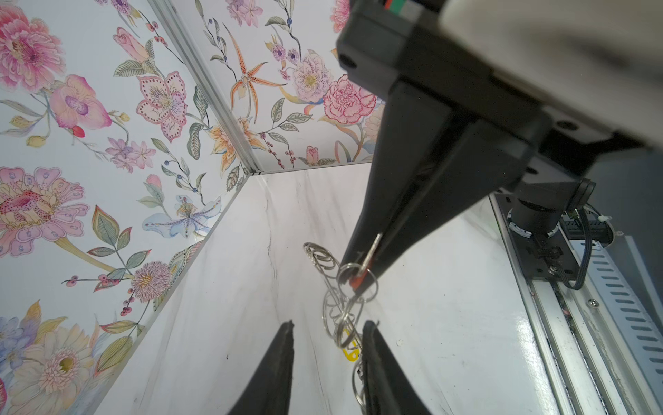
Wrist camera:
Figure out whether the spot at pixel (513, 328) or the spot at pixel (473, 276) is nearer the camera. the spot at pixel (513, 328)
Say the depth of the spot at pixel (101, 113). ~19.7 inches
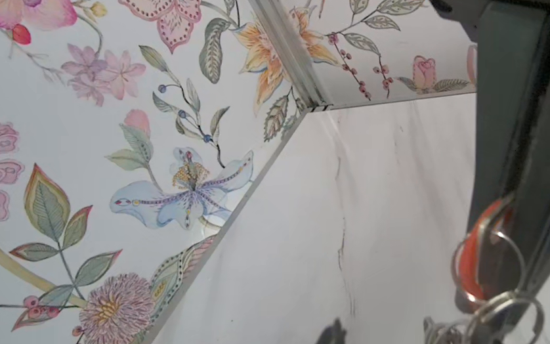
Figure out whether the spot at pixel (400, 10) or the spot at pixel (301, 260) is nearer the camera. the spot at pixel (301, 260)
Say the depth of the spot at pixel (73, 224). ~25.7 inches
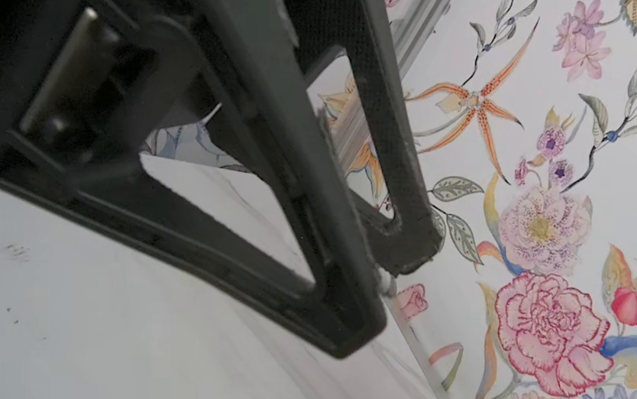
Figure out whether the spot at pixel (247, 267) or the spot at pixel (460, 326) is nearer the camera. the spot at pixel (247, 267)
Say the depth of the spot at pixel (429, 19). ~31.1 inches
